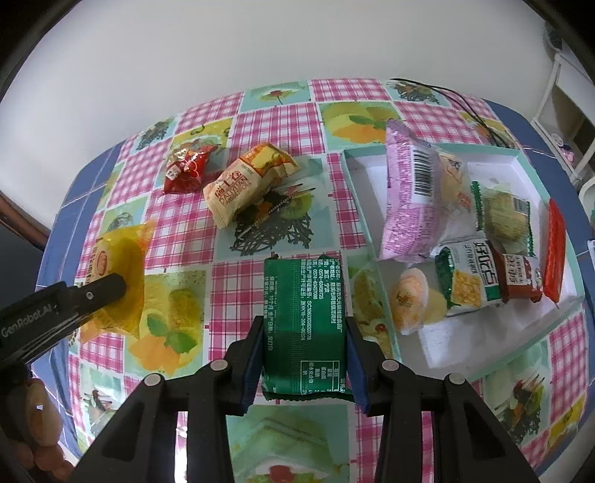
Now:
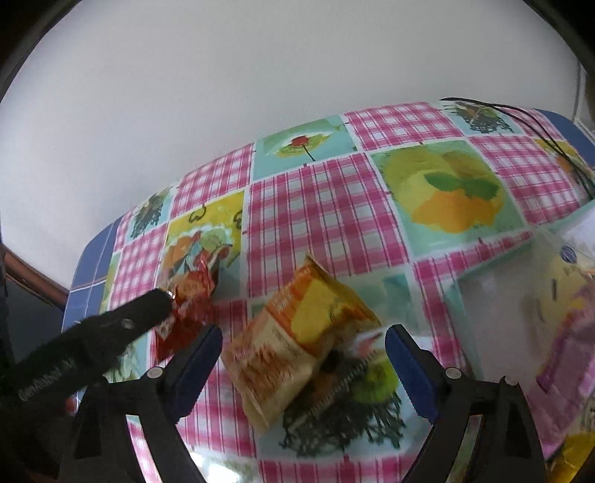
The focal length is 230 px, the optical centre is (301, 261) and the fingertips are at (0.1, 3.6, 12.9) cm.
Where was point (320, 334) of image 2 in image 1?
[265, 164]
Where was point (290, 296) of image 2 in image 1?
[253, 152]
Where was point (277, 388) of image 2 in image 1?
[238, 193]
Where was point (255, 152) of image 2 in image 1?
[244, 96]
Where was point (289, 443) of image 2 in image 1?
[237, 246]
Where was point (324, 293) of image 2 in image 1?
[271, 150]
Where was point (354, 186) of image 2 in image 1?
[302, 118]
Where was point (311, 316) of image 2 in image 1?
[262, 158]
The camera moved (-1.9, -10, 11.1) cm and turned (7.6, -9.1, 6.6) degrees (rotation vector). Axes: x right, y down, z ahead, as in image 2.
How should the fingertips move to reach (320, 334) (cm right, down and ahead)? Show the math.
Match in image 1: (265, 164)
Lens distortion: too large to triangulate
Estimated depth ≈ 11.1 cm
Right of the camera ≈ 1.0 cm
Down from the camera ≈ 3.7 cm
Offset = (right, down, depth) - fingertips = (1.0, 3.7, 11.1) - (0.1, 3.6, 12.9) = (0.9, 0.1, -1.8) cm
Would the fingertips close on that exact spot? yes
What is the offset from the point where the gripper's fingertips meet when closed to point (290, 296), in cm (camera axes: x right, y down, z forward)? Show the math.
Match in image 1: (253, 152)
Lens distortion: too large to triangulate
Estimated depth ≈ 12.6 cm
Right of the camera = (x - centre x) · depth / focal length = (290 - 301) · 12.6 / 230 = -0.6 cm
Down from the camera = (y - centre y) · depth / focal length = (296 - 261) · 12.6 / 230 = 1.9 cm
Offset = (right, down, depth) - fingertips = (-0.6, 1.9, 12.6) - (0.1, 3.6, 12.9) = (-0.7, -1.7, -0.3) cm
Would the fingertips close on that exact spot? maybe
